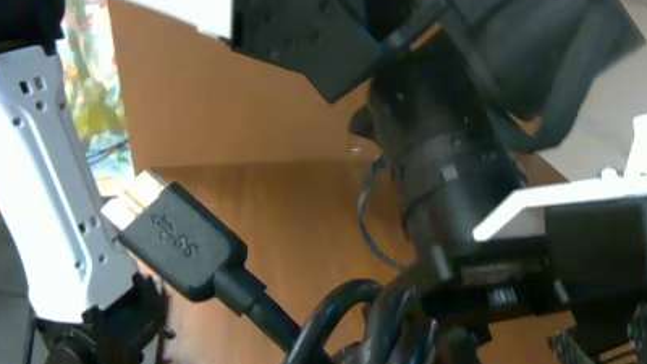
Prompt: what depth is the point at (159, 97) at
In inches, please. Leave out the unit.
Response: 37.2

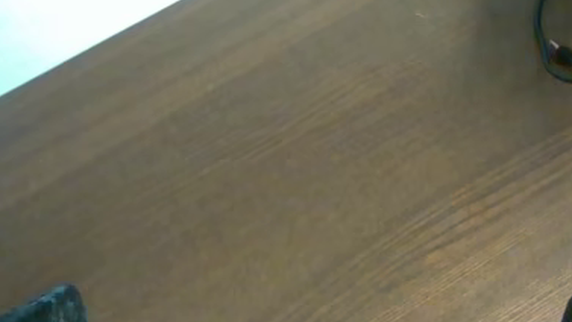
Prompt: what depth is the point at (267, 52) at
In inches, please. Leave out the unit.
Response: 21.2

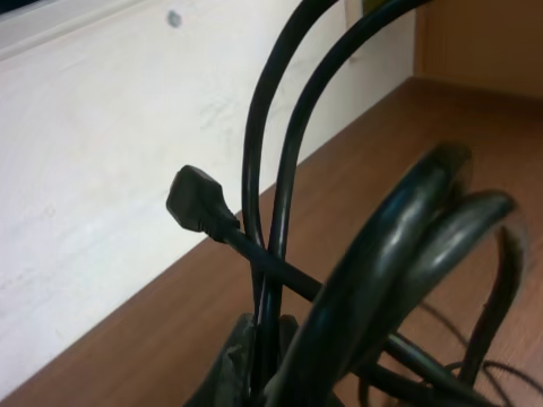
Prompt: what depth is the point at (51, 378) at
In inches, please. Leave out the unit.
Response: 19.7

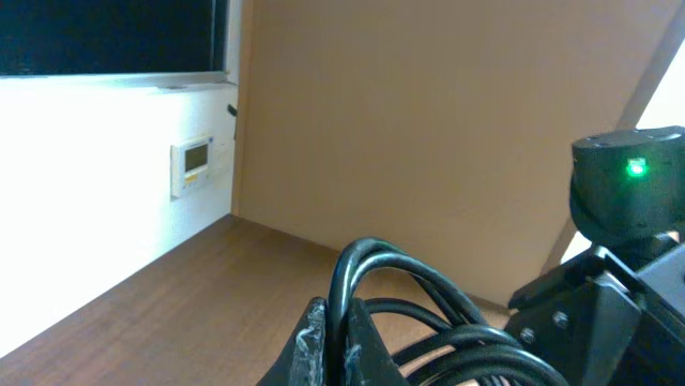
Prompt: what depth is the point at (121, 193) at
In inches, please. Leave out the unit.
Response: 25.2

